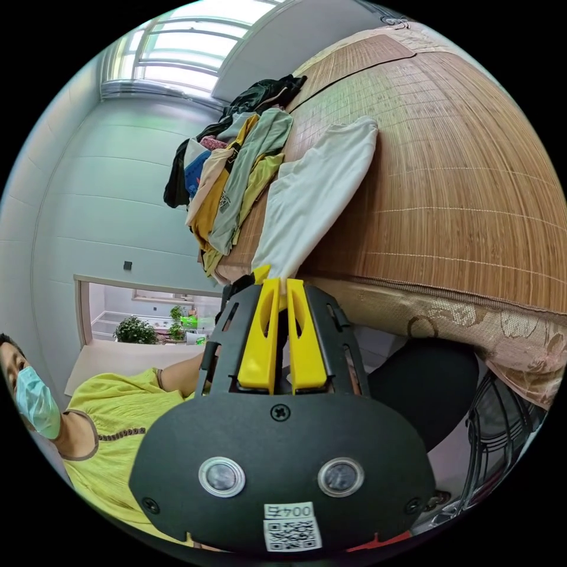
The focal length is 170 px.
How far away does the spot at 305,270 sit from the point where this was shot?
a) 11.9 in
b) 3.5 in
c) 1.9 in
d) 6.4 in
a)
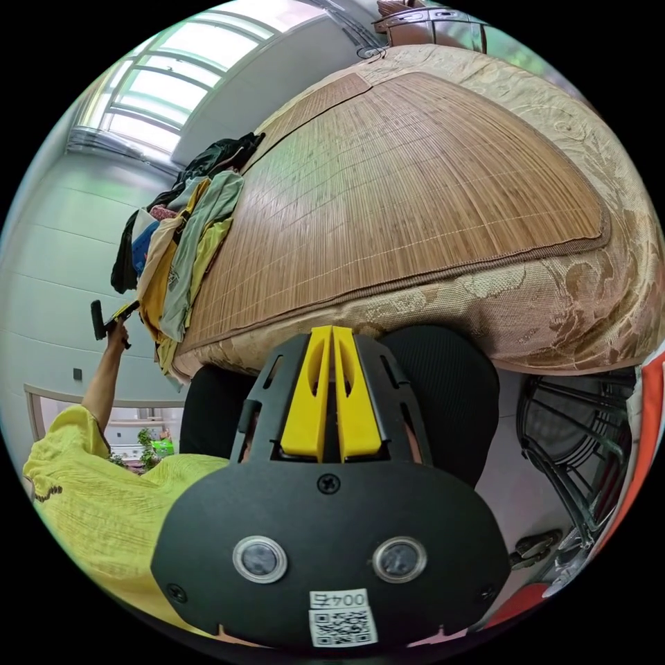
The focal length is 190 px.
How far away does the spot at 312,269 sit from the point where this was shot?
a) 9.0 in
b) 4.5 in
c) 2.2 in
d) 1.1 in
a)
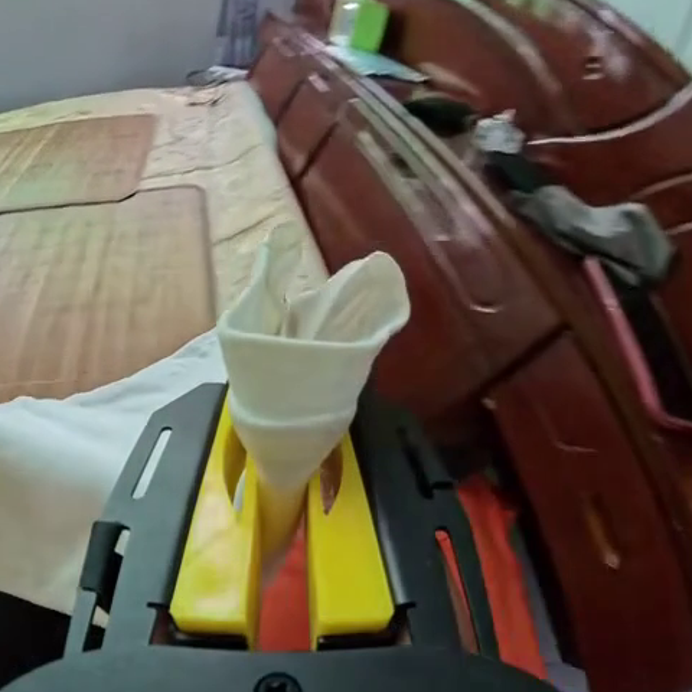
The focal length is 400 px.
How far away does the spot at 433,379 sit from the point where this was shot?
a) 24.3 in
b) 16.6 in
b)
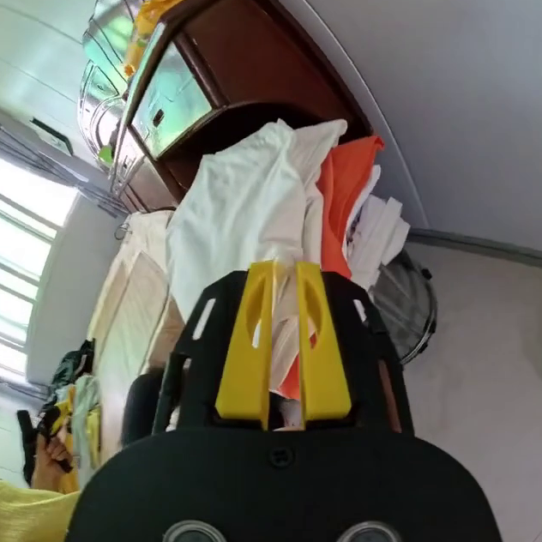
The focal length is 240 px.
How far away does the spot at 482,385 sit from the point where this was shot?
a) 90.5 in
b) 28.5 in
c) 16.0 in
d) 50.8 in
c)
